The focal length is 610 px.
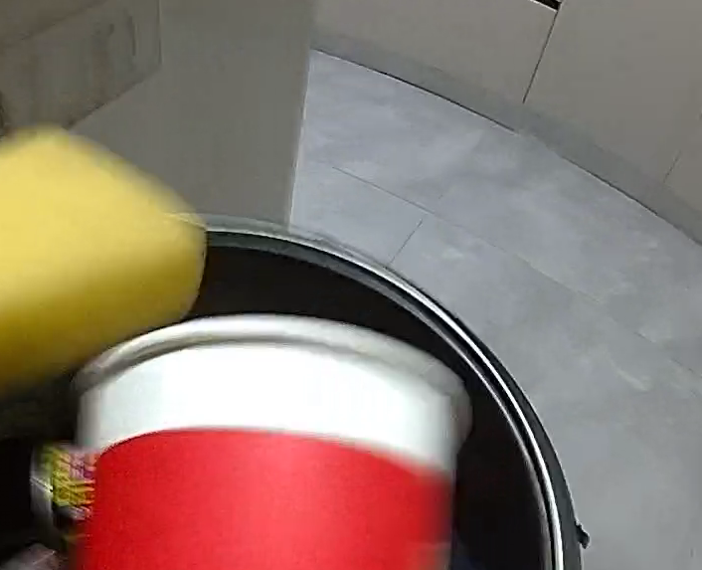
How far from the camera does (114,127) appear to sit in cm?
40.4

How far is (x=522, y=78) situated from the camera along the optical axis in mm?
1599

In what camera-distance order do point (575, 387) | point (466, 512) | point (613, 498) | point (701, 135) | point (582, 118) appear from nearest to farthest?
1. point (466, 512)
2. point (613, 498)
3. point (575, 387)
4. point (701, 135)
5. point (582, 118)

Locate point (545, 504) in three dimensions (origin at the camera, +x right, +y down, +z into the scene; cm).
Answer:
(6.2, 6.5, 17.5)

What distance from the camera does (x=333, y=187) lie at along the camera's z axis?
4.470 feet

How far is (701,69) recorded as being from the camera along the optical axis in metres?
1.294

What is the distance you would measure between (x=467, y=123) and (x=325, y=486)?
5.617ft

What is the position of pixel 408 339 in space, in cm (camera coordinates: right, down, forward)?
(2.2, 2.0, 23.1)

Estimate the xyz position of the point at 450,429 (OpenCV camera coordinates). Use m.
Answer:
(0.017, 0.024, 0.102)

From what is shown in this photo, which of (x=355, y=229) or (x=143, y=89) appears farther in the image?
(x=355, y=229)

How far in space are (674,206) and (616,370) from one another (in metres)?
0.687

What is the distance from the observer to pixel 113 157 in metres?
0.420

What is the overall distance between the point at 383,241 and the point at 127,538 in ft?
3.952

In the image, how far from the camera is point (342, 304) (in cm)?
24.5

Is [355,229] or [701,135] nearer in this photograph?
[355,229]

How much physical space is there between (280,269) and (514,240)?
118.5 cm

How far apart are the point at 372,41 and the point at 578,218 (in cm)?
78.8

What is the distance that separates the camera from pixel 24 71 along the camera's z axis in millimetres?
302

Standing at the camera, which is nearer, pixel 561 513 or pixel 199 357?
pixel 199 357

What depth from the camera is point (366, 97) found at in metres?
1.676

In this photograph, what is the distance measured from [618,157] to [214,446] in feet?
5.699

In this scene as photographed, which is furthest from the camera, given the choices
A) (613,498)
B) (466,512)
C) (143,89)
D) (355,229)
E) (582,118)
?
(582,118)

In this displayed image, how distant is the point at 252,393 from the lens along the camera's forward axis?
3.28 inches
